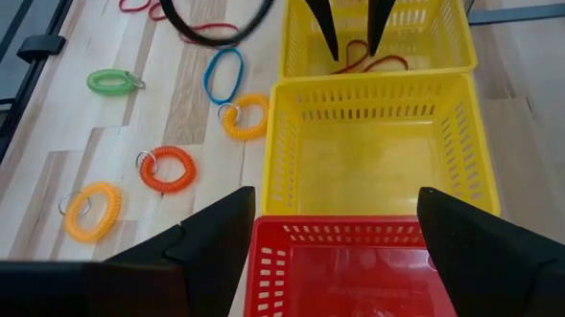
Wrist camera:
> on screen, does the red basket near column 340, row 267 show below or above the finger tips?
In the image, the red basket near column 340, row 267 is below the finger tips.
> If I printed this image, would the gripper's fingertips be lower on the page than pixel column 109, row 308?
No.
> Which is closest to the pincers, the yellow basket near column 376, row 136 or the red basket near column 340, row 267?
It would be the red basket.
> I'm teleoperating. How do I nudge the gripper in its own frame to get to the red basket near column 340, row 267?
The TCP reaches the red basket near column 340, row 267 after a tool-frame translation of 1.5 cm to the right, 11.7 cm down and 9.6 cm forward.
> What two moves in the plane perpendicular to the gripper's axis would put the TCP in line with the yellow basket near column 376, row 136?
You'd move 5.1 cm to the right and 3.5 cm down.
